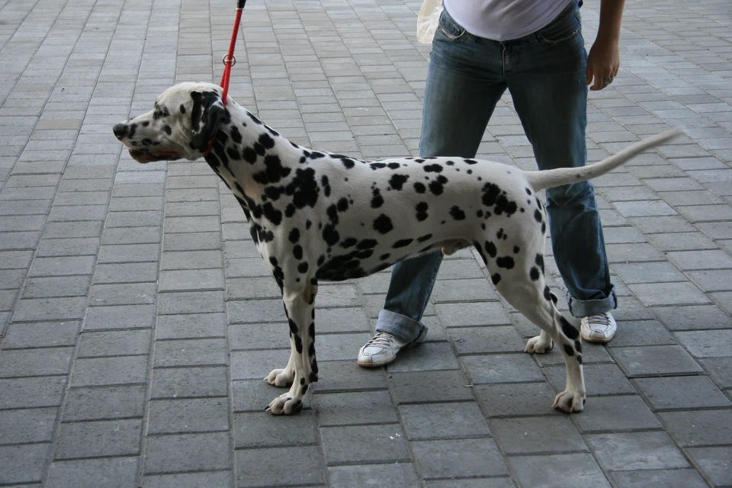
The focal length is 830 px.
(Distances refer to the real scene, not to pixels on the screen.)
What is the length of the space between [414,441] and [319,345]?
92 cm

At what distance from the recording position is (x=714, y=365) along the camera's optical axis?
3961 millimetres

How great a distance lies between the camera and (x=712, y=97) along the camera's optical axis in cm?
793

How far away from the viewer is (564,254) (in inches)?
165

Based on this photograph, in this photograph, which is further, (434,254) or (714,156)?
(714,156)

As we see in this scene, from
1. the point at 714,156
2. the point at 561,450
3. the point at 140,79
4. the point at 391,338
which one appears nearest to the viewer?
the point at 561,450

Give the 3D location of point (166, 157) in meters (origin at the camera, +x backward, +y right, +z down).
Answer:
(-3.30, -0.79, -0.34)

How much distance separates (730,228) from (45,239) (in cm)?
440

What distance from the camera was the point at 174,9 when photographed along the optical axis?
1139 centimetres

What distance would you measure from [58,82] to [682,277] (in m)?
6.25

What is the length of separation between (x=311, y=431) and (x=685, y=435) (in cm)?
156

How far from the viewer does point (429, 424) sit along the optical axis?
11.7 feet

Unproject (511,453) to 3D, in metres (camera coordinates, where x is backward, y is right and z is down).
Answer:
(-3.37, 0.59, 0.85)

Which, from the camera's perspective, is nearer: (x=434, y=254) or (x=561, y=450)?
(x=561, y=450)

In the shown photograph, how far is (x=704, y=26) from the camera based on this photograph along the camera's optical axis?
10.5 m

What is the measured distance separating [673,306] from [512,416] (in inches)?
55.8

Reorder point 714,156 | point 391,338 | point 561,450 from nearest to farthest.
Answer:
point 561,450, point 391,338, point 714,156

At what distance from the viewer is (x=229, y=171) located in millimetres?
3295

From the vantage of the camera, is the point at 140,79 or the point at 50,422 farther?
the point at 140,79

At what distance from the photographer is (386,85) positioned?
27.2 feet

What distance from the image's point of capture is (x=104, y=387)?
381 centimetres

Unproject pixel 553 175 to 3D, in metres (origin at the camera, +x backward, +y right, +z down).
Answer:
(-3.52, 0.79, -0.29)

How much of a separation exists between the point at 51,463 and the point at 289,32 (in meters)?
7.73
